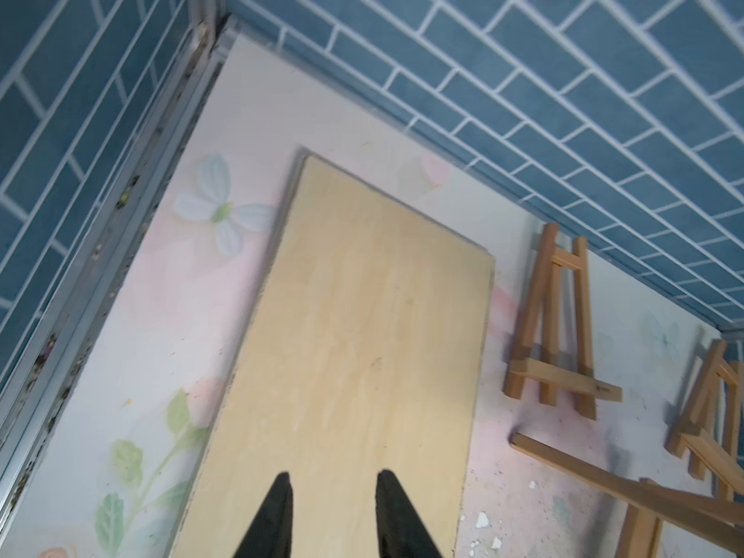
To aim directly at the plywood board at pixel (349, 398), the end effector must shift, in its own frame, down.
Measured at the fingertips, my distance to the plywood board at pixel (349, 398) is 26.8 cm.
